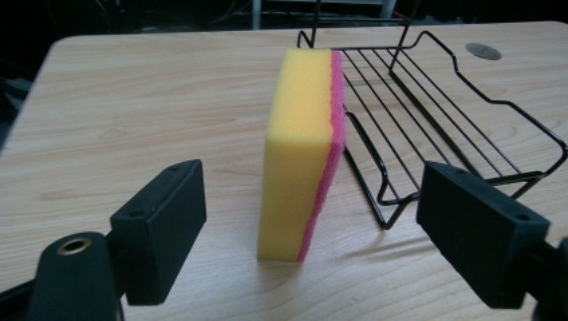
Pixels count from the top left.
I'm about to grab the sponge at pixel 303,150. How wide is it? Looks like 2.9 centimetres.
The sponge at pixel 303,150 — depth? Roughly 10.8 centimetres from the viewpoint.
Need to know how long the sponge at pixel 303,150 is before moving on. Somewhere around 12.4 centimetres.
